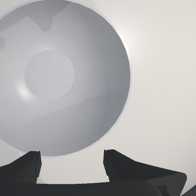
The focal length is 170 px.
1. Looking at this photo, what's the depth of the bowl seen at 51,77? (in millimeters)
I'd say 238 millimeters.
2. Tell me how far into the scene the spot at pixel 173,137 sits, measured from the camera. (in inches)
Somewhere near 15.3 inches.
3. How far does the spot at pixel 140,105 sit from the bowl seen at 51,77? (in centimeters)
Somewhere around 17.7 centimeters.
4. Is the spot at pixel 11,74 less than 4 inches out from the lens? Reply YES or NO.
NO.
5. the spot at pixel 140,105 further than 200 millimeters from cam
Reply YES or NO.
YES.
